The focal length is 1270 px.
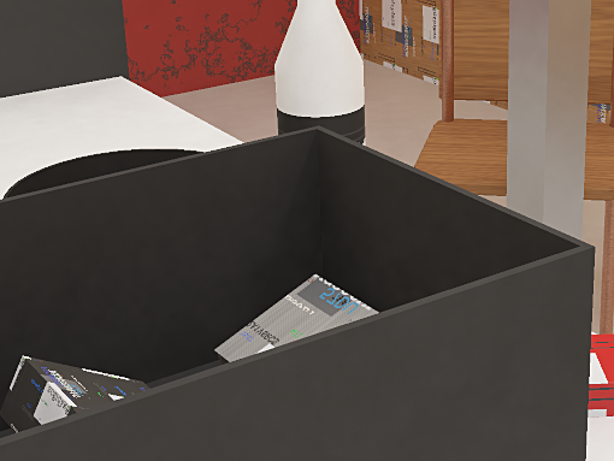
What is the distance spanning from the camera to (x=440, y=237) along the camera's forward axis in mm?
863

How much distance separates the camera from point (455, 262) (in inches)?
33.65

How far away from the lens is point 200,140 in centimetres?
150.1

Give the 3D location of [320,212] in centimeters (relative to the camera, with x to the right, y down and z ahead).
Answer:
(1.1, -1.4, 99.5)

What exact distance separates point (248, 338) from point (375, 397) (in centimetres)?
25.5

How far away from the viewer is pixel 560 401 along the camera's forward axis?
0.765 meters

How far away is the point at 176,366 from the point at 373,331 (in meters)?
0.333

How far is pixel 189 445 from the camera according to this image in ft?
2.046

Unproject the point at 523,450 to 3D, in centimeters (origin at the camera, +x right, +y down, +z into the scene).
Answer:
(13.0, 13.2, 76.0)

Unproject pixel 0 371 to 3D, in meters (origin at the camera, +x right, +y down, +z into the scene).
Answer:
(-0.212, 0.097, 0.888)

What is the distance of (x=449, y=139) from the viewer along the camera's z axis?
2.789 metres

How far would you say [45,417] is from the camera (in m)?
0.787

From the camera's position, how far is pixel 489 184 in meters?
2.529

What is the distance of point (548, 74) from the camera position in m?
2.126
